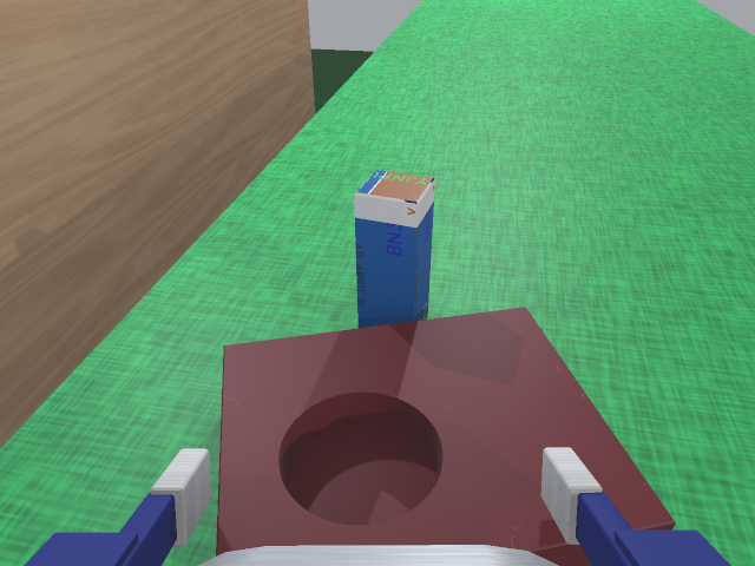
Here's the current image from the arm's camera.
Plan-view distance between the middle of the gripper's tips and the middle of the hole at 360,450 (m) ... 0.016
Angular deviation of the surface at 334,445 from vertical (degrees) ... 90
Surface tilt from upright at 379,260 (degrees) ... 0
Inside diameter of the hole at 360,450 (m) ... 0.050
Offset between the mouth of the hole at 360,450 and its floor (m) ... 0.016
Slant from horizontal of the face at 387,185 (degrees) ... 0
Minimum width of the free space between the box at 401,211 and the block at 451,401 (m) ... 0.009
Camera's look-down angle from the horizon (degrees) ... 34
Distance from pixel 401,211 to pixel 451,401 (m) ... 0.072
